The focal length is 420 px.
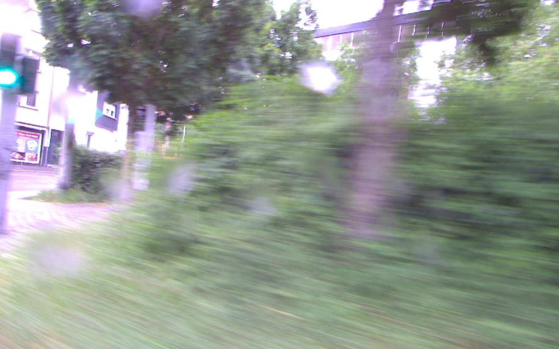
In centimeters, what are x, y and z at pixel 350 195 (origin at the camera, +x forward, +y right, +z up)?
(302, 52, -15)

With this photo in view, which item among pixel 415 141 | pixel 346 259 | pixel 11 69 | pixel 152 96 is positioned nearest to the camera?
pixel 346 259

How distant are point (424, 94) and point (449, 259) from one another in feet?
4.07

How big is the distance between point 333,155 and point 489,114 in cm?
125

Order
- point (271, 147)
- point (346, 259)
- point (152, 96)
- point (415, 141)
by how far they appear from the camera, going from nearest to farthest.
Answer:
point (346, 259), point (415, 141), point (271, 147), point (152, 96)

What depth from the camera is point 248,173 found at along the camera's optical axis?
11.2 feet

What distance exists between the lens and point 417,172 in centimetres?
322

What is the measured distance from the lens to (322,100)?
3.82 m

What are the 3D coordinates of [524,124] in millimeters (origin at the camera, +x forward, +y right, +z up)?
(3119, 1818, 357)

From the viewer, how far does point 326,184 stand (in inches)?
128

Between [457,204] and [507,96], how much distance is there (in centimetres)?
84

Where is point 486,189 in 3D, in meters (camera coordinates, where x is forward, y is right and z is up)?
(3.13, 1.55, -0.11)

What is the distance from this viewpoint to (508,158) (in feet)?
9.70

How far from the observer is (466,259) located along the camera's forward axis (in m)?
3.04

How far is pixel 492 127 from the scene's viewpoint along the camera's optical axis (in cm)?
297

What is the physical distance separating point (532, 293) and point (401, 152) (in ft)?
4.12

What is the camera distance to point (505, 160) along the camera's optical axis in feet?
9.80

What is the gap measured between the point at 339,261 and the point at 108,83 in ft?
27.9

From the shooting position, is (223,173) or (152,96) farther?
(152,96)

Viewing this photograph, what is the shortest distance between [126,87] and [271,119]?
24.9 ft

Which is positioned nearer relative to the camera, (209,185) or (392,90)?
(392,90)

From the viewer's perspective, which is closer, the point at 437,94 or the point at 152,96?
the point at 437,94

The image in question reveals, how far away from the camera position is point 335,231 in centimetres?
284
